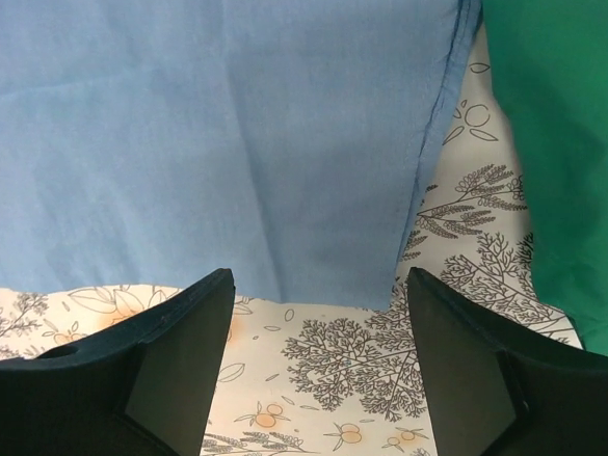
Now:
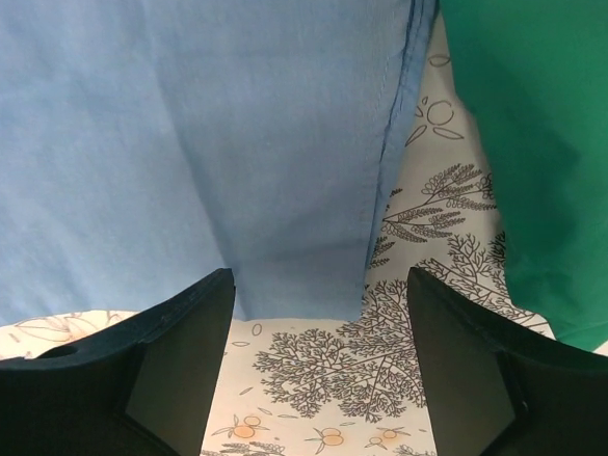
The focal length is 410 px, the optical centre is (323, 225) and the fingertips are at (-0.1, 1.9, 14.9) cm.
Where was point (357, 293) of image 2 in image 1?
[387, 284]
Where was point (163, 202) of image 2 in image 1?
[219, 183]
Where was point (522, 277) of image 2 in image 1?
[548, 274]
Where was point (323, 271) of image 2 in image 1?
[357, 260]
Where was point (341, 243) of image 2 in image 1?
[376, 234]
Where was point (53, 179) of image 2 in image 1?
[125, 155]
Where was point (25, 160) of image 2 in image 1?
[104, 137]
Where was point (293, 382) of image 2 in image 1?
[318, 372]
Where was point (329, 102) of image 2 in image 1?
[377, 100]
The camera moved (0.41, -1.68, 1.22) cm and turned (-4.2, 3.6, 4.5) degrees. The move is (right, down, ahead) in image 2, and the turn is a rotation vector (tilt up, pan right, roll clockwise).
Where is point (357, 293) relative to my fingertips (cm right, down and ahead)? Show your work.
Match in image 1: (387, 284)
Lens distortion: small
With the camera's turn undone = (387, 284) rotated by (4.2, -3.6, -4.5) degrees = (364, 249)
Parallax in y = 249 - 293 = -44 px
Pixels from centre = 249 - 225 = 24 px
Depth = (focal length * move down - pixels from centre * move ahead) / parallax = (410 * (-1.68) - 24 * 1.22) / (-44) = (-688.8 - 29.28) / (-44) = -718.08 / (-44) = 16.3 cm
Right of the camera = (x - centre x) * depth / focal length = (357 - 323) * 16.3 / 410 = 1.4 cm
Down from the camera = (y - centre y) * depth / focal length = (293 - 225) * 16.3 / 410 = 2.7 cm
Offset = (right, down, depth) - fingertips = (1.4, 2.7, 16.3) - (-0.1, 1.9, 14.9) = (1.5, 0.8, 1.4) cm
Would the fingertips close on that exact spot? maybe
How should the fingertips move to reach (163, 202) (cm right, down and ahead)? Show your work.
Match in image 1: (219, 183)
Lens distortion: small
With the camera's turn undone = (219, 183) rotated by (4.2, -3.6, -4.5) degrees = (186, 161)
Parallax in y = 161 - 202 = -41 px
Pixels from centre = 161 - 225 = -64 px
Depth = (focal length * move down - pixels from centre * move ahead) / parallax = (410 * (-1.68) - (-64) * 1.22) / (-41) = (-688.8 - (-78.08)) / (-41) = -610.72 / (-41) = 14.9 cm
Right of the camera = (x - centre x) * depth / focal length = (163 - 323) * 14.9 / 410 = -5.8 cm
Down from the camera = (y - centre y) * depth / focal length = (202 - 225) * 14.9 / 410 = -0.8 cm
Offset = (right, down, depth) - fingertips = (-5.8, -0.8, 14.9) - (-0.1, 1.9, 14.9) = (-5.7, -2.7, 0.0) cm
Would the fingertips close on that exact spot? no
